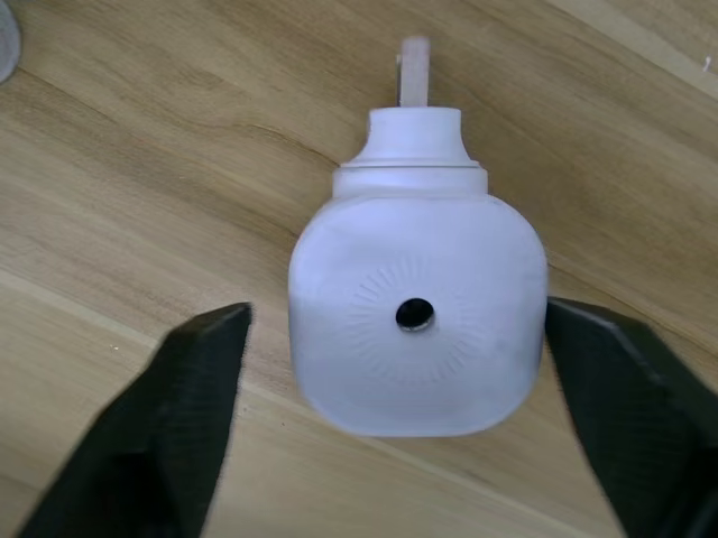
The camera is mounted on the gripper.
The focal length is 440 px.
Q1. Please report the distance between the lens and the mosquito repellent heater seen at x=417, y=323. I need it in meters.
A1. Approx. 0.091 m

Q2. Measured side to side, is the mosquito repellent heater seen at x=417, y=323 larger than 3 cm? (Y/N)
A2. Y

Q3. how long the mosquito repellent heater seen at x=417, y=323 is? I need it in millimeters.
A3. Approx. 85 mm

